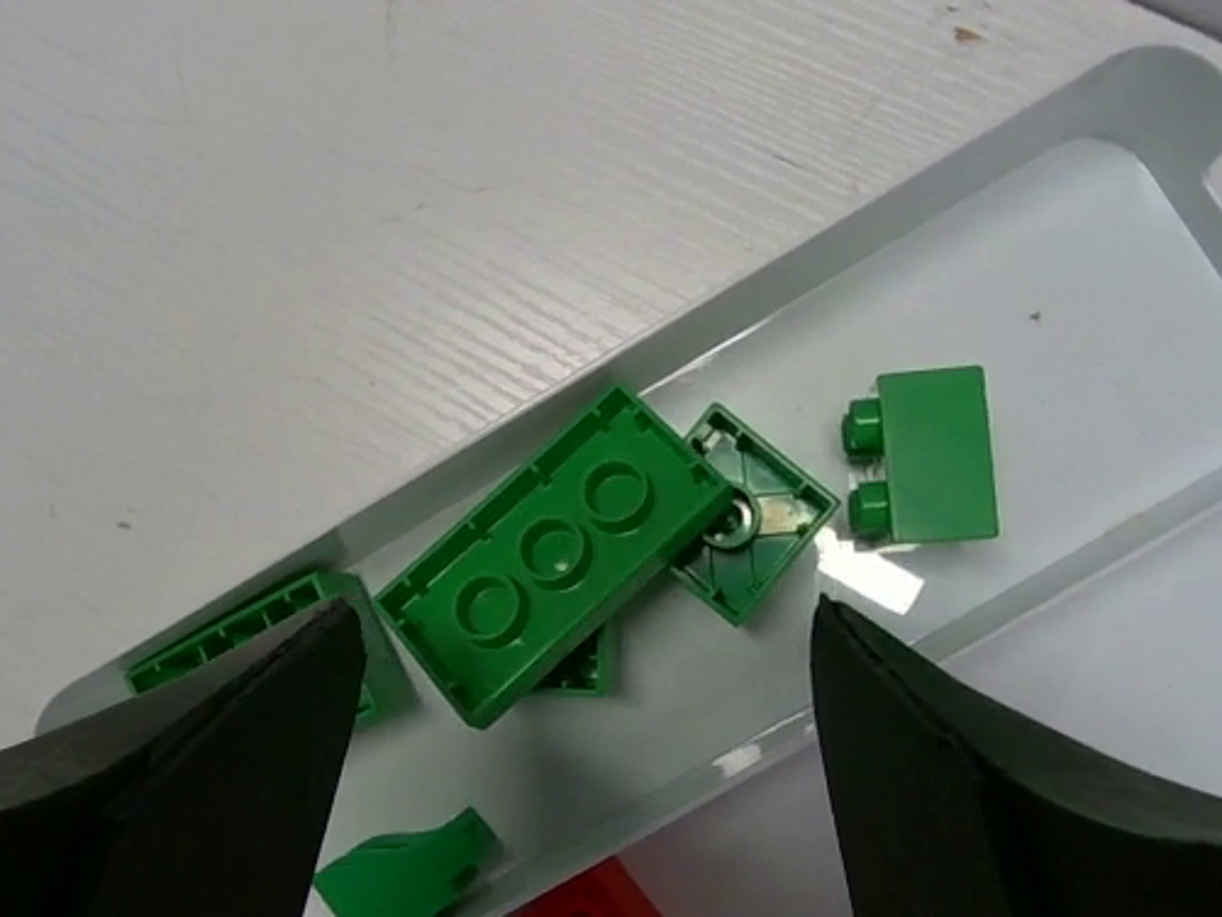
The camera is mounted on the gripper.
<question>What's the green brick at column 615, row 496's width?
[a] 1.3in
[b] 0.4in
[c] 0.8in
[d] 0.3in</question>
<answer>[a]</answer>
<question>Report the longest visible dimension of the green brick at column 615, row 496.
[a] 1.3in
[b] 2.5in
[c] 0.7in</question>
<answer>[b]</answer>
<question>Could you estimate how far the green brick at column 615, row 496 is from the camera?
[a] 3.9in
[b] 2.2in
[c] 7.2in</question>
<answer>[c]</answer>
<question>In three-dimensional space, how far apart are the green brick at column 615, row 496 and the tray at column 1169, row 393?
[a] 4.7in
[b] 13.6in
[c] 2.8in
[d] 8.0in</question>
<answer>[a]</answer>
